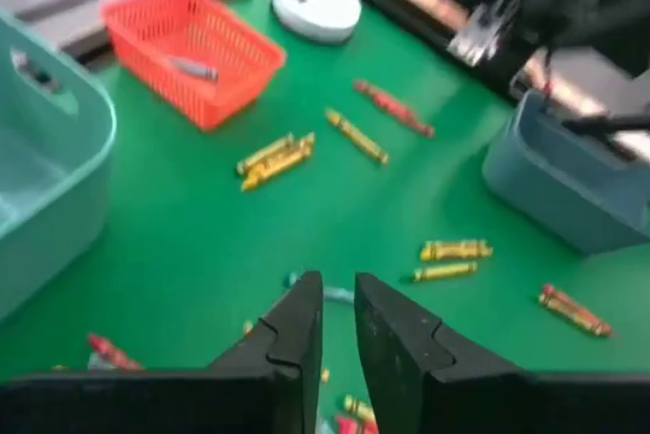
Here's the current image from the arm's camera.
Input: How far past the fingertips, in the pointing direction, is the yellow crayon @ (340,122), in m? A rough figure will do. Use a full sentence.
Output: The fingertips would come level with the yellow crayon @ (340,122) after a forward move of 0.38 m.
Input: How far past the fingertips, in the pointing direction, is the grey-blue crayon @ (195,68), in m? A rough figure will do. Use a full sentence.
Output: The fingertips would come level with the grey-blue crayon @ (195,68) after a forward move of 0.36 m.
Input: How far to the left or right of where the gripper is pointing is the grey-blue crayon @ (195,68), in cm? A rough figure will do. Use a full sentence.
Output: Taken left-right from the claw, the grey-blue crayon @ (195,68) is located 13 cm to the left.
